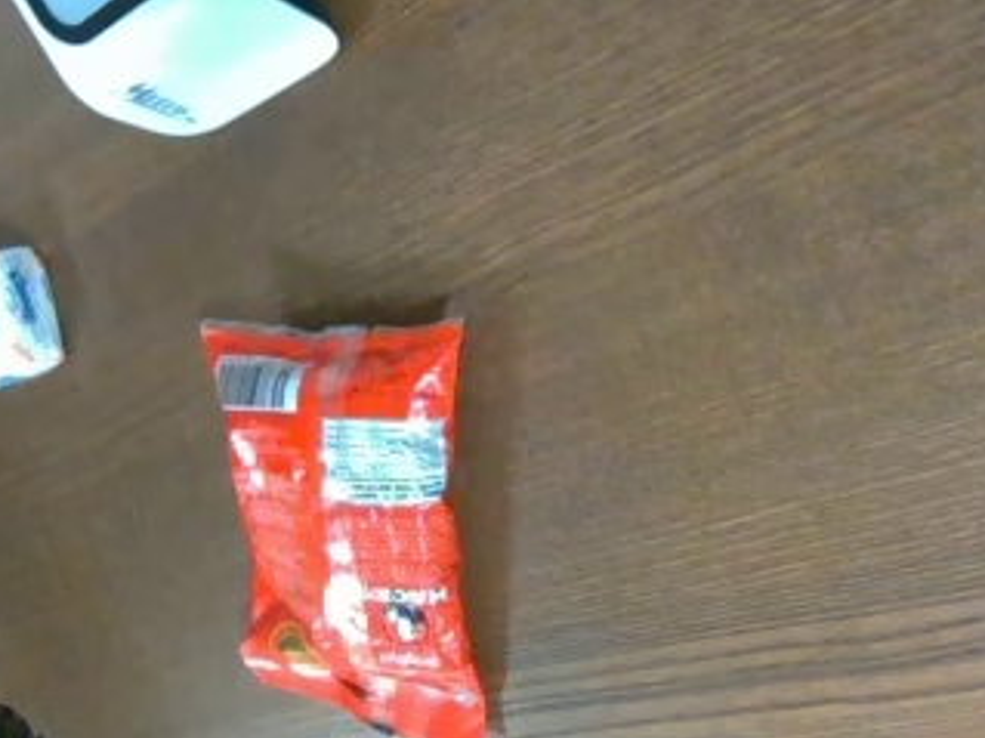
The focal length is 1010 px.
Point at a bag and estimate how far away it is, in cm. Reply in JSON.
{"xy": [331, 393], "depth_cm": 35.6}
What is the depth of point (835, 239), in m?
0.30
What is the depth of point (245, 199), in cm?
40.4
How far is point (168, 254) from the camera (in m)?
0.43
